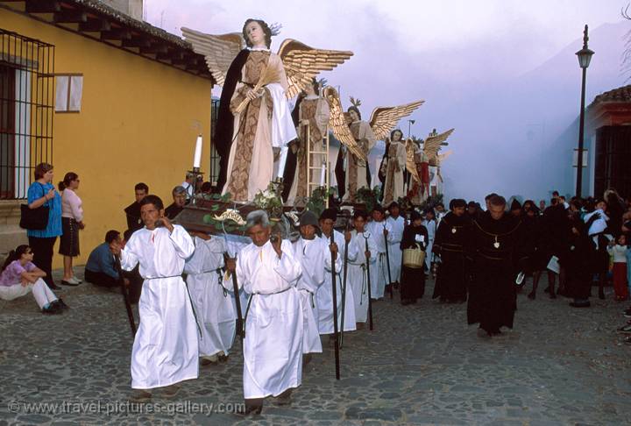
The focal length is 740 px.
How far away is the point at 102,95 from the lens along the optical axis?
13.5m

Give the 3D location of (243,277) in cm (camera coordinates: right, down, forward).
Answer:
(-58, 52, 595)

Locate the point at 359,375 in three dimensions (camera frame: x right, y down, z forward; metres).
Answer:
(0.41, 1.51, 6.84)

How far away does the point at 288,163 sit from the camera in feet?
37.6

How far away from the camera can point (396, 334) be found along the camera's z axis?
9016 millimetres

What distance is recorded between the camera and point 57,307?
927 cm

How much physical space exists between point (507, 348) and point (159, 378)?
4152 mm

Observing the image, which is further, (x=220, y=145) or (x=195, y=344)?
(x=220, y=145)

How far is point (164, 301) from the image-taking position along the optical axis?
5957mm

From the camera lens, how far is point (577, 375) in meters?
6.92

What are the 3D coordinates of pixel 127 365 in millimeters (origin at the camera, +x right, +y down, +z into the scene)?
(-1780, 1440, 6977)

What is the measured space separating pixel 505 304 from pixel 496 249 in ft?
2.37

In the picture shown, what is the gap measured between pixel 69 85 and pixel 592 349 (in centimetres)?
850

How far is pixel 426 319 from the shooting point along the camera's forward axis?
10188mm

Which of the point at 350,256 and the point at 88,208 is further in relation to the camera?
the point at 88,208

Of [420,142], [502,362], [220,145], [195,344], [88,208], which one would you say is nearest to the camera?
[195,344]

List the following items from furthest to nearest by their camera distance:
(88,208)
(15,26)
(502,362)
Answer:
(88,208), (15,26), (502,362)

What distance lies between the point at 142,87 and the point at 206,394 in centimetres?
992

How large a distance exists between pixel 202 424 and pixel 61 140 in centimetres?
823

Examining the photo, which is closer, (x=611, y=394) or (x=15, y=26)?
(x=611, y=394)

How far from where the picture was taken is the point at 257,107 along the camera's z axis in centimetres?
921

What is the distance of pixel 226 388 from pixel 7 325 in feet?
11.3

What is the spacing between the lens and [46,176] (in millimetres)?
9711
